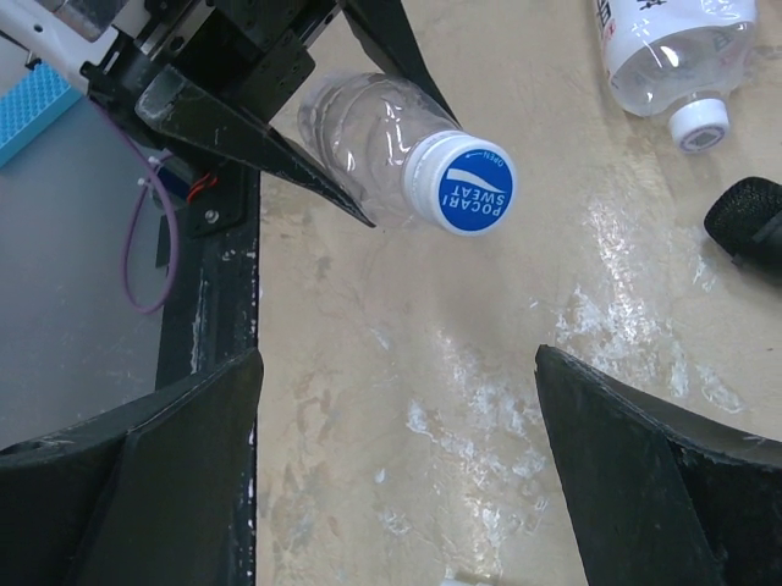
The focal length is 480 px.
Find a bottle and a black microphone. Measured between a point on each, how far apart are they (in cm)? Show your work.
Bottle: pixel (675, 54), depth ≈ 29.3 cm
Black microphone: pixel (745, 219), depth ≈ 26.2 cm
Gap in the image plane ≈ 10.9 cm
Depth gap = 29.3 − 26.2 = 3.1 cm
Distance = √(gap in the image plane² + depth gap²) = √(10.9² + 3.1²) = 11.3 cm
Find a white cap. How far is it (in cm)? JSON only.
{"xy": [460, 176], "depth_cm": 14.0}
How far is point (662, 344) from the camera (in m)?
0.294
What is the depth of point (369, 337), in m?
0.379
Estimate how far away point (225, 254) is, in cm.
47.1
